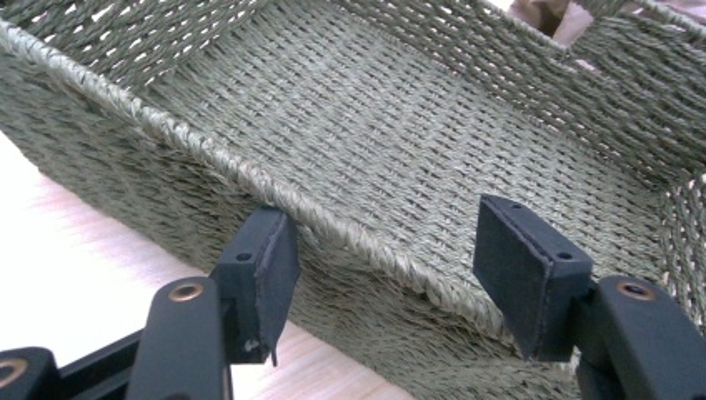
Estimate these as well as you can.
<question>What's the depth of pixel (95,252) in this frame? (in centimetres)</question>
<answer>18.5</answer>
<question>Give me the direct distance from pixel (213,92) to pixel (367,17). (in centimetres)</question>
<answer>16.5</answer>
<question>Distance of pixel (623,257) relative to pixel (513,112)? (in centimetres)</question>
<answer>14.4</answer>
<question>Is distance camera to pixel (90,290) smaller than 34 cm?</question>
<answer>yes</answer>
